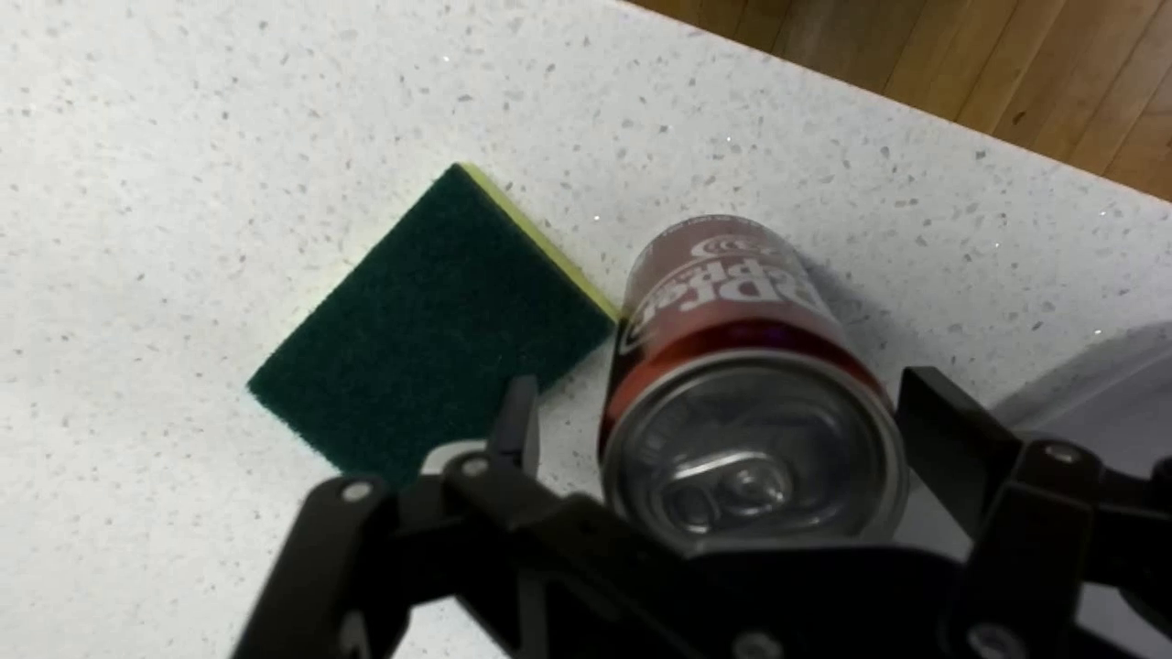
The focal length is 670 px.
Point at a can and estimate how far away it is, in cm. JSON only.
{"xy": [751, 445], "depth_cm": 13.0}
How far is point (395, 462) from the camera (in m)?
0.23
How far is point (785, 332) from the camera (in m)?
0.13
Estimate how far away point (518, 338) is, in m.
0.21
